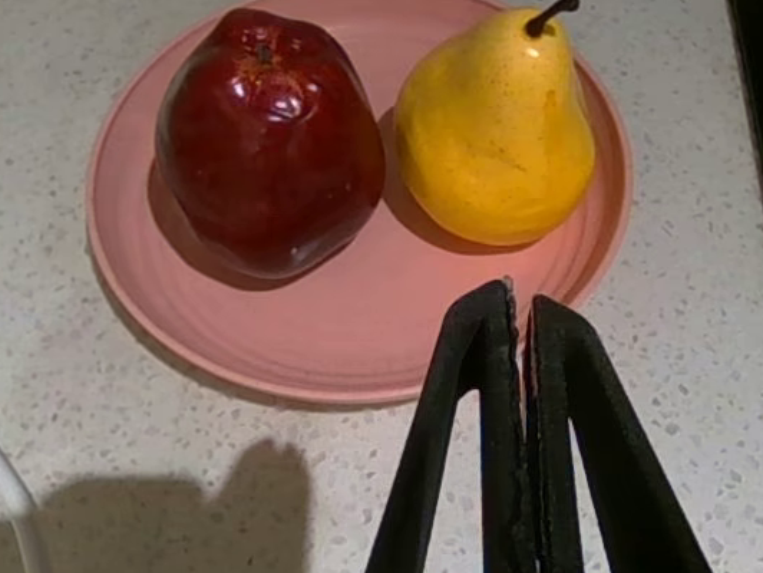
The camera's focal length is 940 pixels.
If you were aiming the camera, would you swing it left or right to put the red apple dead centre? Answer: Left.
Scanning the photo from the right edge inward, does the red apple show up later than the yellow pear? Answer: Yes.
